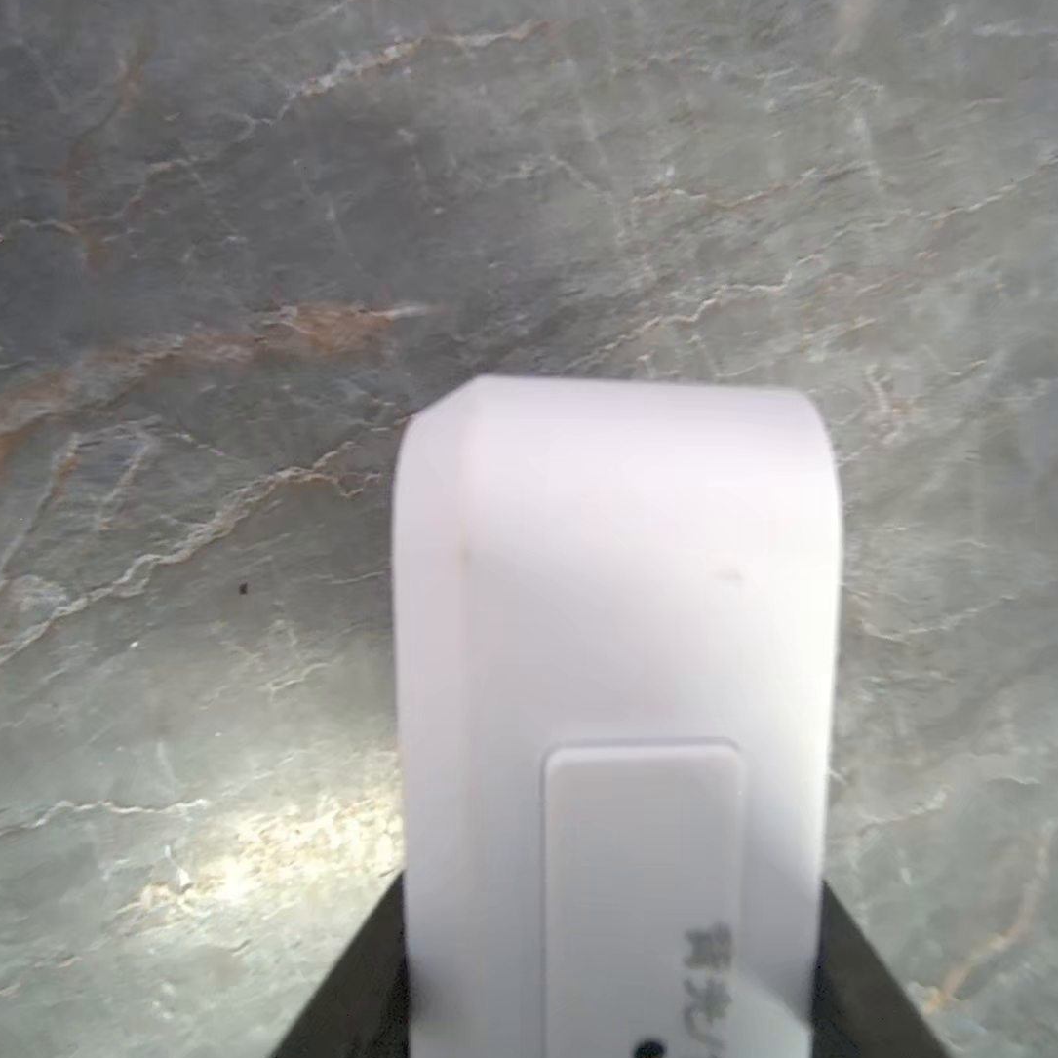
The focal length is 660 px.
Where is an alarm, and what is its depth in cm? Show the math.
Pixel: (614, 603)
Endpoints: (400, 751), (830, 751)
Size in pixels = 830 - 400 = 430 px
True size ≈ 3.9 cm
Depth = focal length * true size / size in pixels = 660 * 3.9 / 430 = 6.0 cm
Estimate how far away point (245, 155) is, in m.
0.146
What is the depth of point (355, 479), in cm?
15.8
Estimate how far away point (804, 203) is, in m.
0.184
